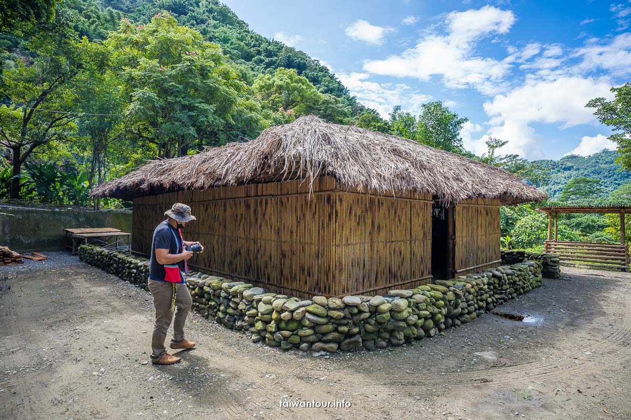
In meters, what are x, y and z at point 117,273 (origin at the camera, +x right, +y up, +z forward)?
(-5.42, -1.75, 8.75)

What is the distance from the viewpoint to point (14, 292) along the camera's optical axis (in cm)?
688

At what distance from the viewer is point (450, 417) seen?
2842 mm

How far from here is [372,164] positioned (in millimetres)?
4695

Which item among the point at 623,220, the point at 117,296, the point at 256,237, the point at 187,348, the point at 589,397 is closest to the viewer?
the point at 589,397

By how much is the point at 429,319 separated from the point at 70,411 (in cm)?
436

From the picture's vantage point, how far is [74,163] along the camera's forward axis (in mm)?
20016

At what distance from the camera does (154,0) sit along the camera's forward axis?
160 ft

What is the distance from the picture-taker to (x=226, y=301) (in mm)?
5090

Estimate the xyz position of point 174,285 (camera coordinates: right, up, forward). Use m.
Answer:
(-1.64, -0.89, 3.72)

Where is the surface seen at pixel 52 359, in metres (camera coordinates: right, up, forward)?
(-3.14, -1.79, 3.82)

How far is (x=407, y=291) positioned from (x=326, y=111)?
22.7 metres

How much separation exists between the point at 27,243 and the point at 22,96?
257 inches

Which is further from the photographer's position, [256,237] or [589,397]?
[256,237]

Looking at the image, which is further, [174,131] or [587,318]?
[174,131]

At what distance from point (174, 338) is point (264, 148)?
110 inches

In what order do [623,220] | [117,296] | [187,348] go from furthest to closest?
[623,220], [117,296], [187,348]

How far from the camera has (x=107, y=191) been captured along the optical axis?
9.05 metres

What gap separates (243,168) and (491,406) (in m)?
4.07

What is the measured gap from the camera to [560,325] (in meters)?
5.58

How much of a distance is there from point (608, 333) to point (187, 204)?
8.32 meters

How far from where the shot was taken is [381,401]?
10.1ft
